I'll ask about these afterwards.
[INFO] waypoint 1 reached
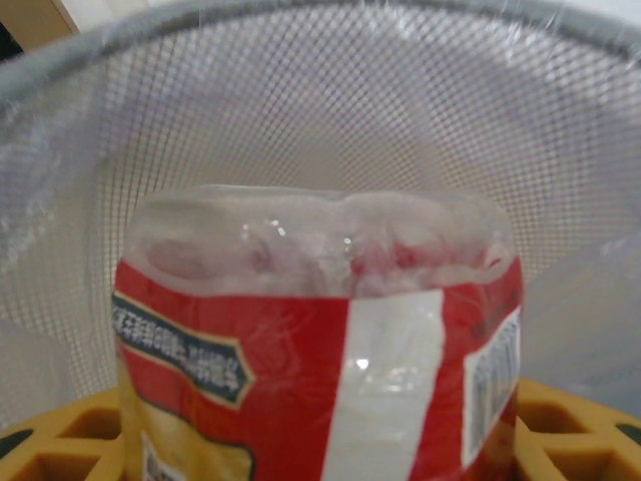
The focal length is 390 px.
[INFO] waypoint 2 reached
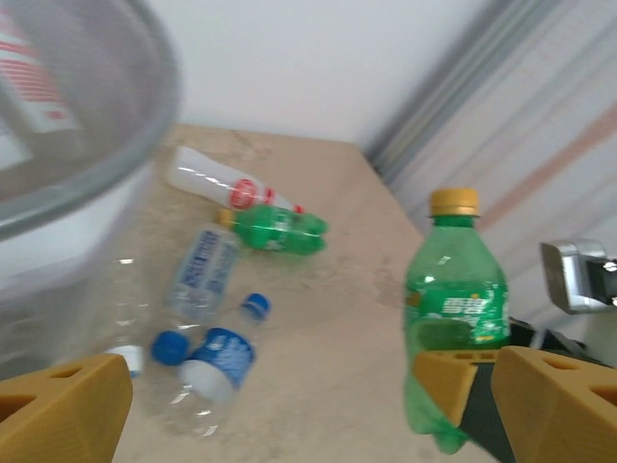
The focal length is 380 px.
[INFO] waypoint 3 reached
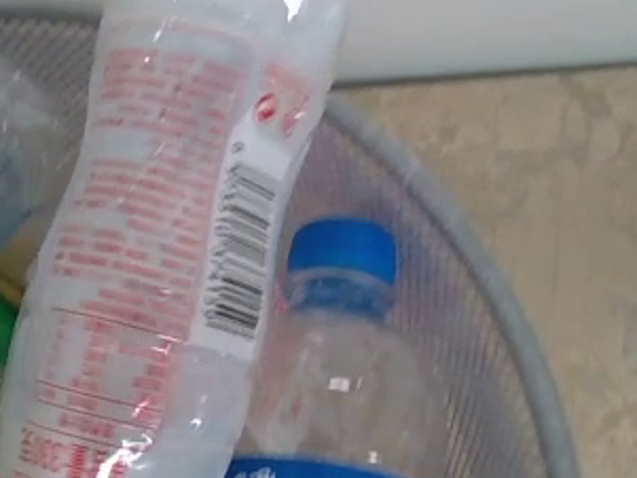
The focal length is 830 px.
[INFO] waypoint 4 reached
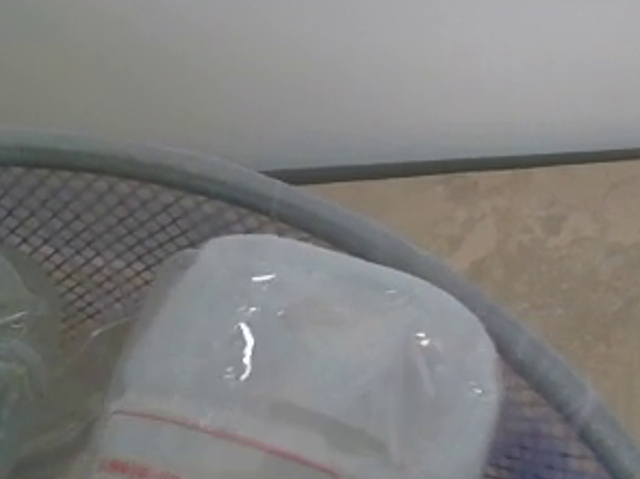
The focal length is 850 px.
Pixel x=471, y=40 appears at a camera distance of 452 millimetres.
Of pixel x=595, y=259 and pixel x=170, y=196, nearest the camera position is pixel x=170, y=196.
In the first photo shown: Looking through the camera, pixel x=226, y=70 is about 127 millimetres away.
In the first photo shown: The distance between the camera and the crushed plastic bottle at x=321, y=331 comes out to 55 millimetres.
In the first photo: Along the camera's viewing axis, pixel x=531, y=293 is 158 millimetres out.
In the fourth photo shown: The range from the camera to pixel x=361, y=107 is 486 millimetres.
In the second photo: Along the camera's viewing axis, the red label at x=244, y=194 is 520 millimetres out.
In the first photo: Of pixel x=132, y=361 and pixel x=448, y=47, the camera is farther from pixel x=448, y=47.
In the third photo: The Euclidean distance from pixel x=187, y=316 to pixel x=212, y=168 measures 32 millimetres.
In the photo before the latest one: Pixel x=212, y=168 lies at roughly 173 millimetres from the camera.
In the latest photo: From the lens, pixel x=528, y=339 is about 160 millimetres away.
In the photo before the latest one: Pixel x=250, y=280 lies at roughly 179 millimetres from the camera.
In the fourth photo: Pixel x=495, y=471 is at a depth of 174 millimetres.
